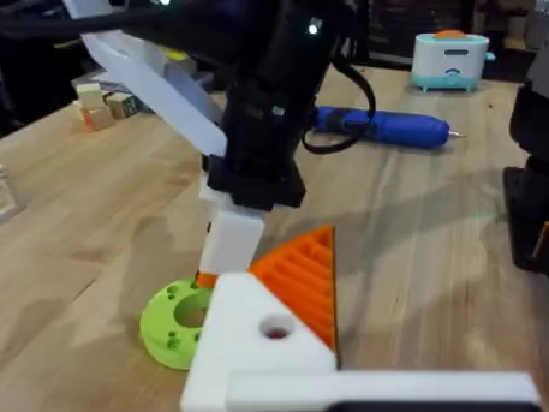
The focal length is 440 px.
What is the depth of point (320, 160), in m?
0.601
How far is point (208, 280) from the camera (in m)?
0.351
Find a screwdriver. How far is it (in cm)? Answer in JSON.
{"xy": [417, 131], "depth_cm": 61.8}
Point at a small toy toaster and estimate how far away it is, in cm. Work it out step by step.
Position in the image: (452, 55)
Opposite edges: (452, 30), (452, 88)
Size in pixels = 88 - 30 = 58 px
Physical size ≈ 10.6 cm
Distance = focal length * physical size / size in pixels = 440 * 10.6 / 58 = 80.4 cm
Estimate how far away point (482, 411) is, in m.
0.101
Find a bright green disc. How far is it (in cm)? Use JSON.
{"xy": [168, 329], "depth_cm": 33.2}
